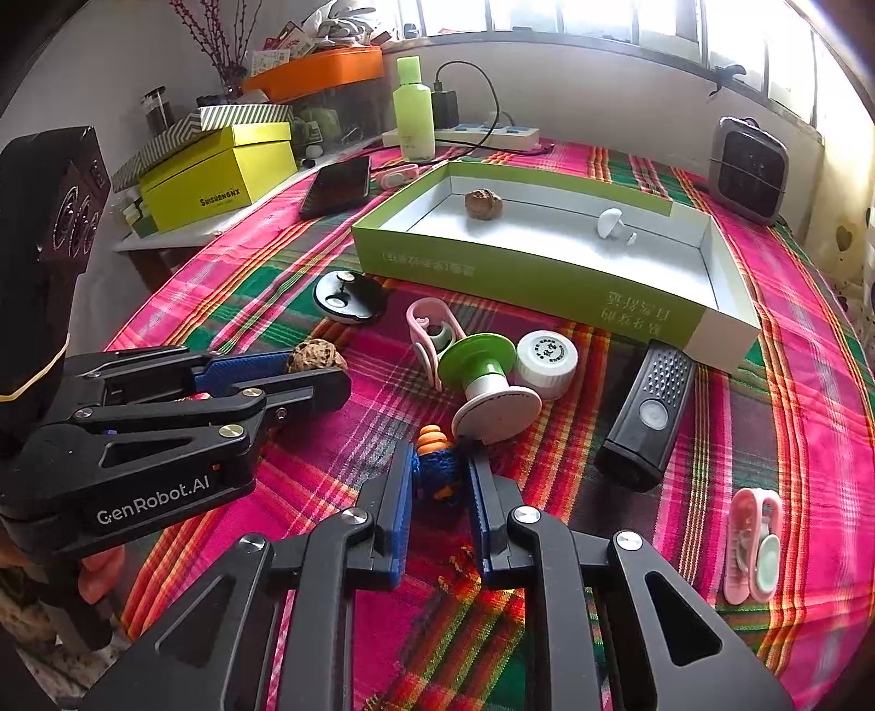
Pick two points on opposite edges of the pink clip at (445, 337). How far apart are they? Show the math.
Actual size ~ 2.4 cm
Opposite edges: (415, 352), (462, 330)
Size in the image = sqrt((462 - 415)**2 + (352 - 330)**2) = 52 px
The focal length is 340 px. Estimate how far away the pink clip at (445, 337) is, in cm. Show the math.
Distance = focal length * actual size / size in the image = 340 * 2.4 / 52 = 15.7 cm
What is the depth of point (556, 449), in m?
0.127
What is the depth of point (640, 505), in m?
0.106
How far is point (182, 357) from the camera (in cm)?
12.1
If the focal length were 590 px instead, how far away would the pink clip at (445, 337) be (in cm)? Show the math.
Distance = focal length * actual size / size in the image = 590 * 2.4 / 52 = 27.2 cm
